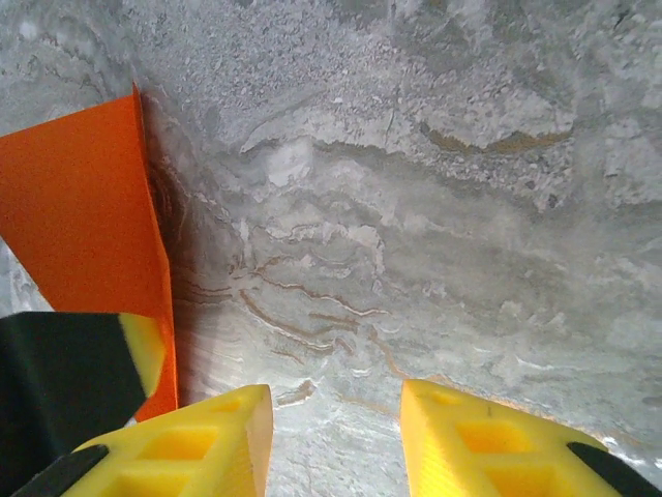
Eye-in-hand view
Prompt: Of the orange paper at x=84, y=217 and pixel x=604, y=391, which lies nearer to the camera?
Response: pixel x=604, y=391

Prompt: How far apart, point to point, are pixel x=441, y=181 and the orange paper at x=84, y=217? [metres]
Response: 0.180 m

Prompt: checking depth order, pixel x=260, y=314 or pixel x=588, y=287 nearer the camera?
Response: pixel x=588, y=287

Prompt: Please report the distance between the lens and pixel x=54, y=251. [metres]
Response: 0.200 m

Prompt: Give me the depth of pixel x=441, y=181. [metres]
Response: 0.119 m

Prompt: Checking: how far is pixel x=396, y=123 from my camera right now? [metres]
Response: 0.126 m

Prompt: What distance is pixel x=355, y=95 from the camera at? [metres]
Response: 0.133 m

